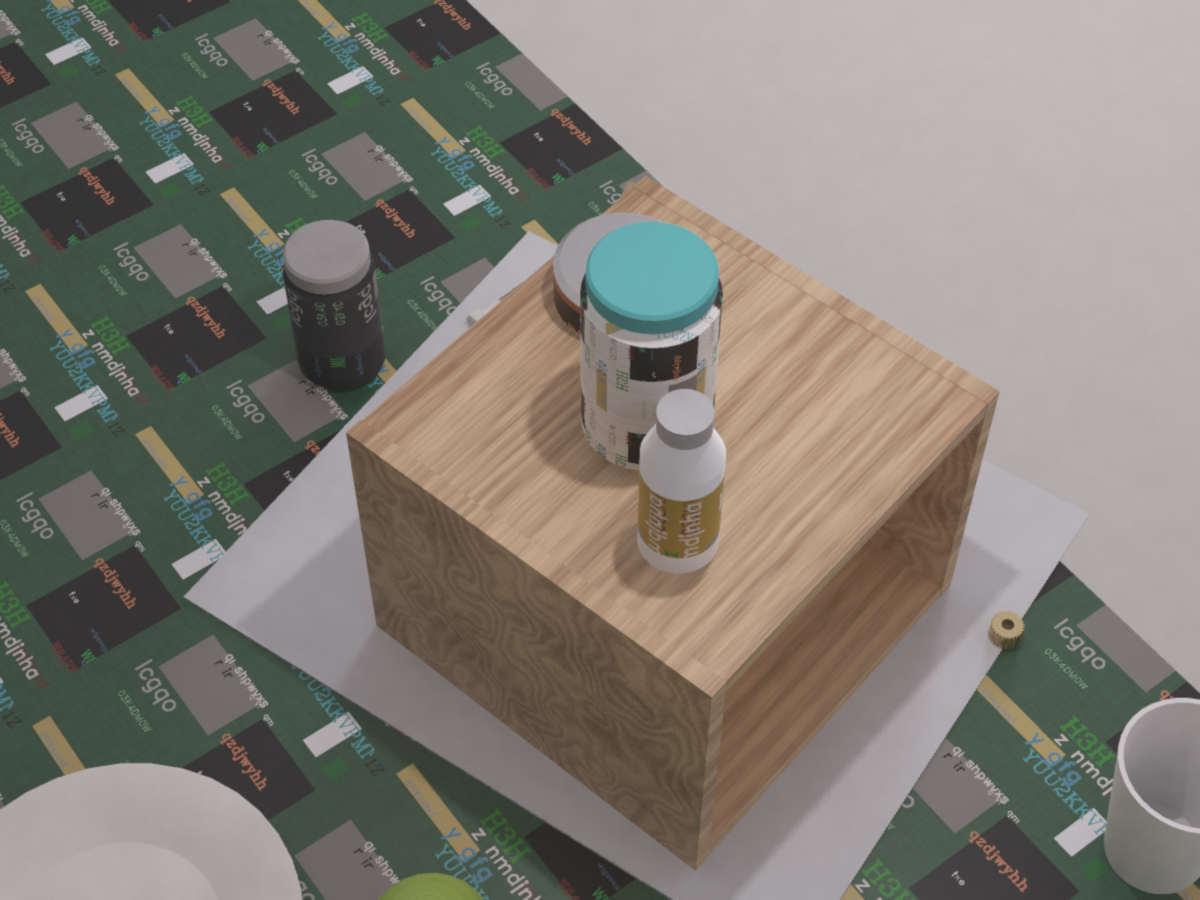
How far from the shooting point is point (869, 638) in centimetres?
134.5

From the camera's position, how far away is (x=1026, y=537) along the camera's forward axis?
1.408 metres

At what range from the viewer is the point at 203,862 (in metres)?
1.258

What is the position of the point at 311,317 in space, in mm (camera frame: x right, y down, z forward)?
(-199, -91, 1419)

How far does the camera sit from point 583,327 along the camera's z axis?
1.113 meters

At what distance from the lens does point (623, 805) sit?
1270 mm

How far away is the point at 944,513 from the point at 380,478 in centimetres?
36.5

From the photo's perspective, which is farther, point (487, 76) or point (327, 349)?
point (487, 76)

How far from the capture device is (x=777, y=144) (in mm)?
2618

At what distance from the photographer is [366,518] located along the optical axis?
1257 mm

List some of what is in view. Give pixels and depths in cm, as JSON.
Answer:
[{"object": "gear", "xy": [1006, 630], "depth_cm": 134.6}]

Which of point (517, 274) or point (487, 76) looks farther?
point (487, 76)

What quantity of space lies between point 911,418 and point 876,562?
0.659 feet

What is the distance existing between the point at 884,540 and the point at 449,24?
0.627 metres

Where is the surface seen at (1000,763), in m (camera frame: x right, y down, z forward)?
(0.255, 0.199, 1.306)

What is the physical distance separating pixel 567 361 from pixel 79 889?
1.433 ft

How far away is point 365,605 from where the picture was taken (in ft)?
4.506

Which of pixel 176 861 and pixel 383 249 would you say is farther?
pixel 383 249
